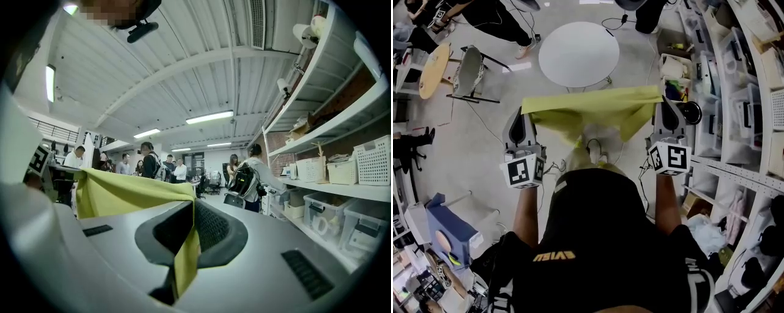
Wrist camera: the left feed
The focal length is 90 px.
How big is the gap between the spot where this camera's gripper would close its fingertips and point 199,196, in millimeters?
3909

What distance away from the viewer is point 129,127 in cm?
304.0

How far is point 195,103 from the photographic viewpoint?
7.089 feet

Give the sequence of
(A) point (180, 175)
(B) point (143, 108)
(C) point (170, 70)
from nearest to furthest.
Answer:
1. (C) point (170, 70)
2. (B) point (143, 108)
3. (A) point (180, 175)

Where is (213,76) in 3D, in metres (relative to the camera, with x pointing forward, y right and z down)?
(1.401, 0.348, -1.444)

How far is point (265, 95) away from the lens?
167.5 centimetres

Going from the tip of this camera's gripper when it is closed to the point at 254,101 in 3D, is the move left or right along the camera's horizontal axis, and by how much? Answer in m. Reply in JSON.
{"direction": "right", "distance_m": 1.517}

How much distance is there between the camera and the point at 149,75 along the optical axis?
1.27 m

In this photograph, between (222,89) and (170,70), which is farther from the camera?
(222,89)

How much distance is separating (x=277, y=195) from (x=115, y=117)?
4.28 metres

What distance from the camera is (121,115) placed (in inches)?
89.98

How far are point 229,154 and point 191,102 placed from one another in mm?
3740

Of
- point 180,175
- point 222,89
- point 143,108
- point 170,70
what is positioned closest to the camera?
point 170,70

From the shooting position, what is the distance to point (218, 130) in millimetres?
3716

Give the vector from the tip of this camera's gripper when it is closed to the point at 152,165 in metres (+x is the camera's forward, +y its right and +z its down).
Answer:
(1.158, -0.616, 0.106)

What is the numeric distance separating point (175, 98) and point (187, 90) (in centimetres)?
35.0

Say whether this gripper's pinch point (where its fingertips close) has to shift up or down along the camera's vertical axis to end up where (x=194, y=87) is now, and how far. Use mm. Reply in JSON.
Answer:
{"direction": "up", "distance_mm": 1435}

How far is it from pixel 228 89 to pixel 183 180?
2.86 metres

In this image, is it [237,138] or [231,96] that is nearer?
[231,96]

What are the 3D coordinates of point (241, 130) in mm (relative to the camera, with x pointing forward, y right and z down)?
(3595, 1950, -1035)

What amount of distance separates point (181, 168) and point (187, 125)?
1.52m

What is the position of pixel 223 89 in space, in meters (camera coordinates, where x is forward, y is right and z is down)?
(1.681, 0.606, -1.395)

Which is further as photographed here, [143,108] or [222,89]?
[143,108]

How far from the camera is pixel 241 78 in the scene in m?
1.37

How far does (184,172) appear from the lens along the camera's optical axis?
10.078ft

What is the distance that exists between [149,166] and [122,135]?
384.7cm

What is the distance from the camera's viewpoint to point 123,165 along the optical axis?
7.138ft
